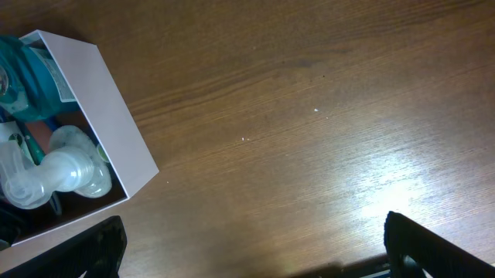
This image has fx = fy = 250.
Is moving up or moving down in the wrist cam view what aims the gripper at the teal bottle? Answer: up
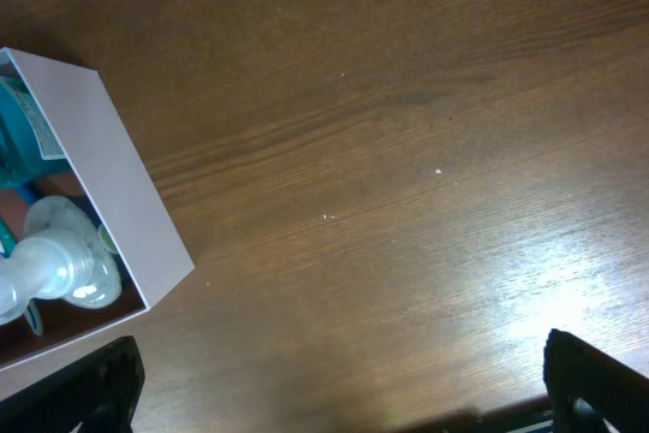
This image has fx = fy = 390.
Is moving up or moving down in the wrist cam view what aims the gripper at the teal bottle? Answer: up
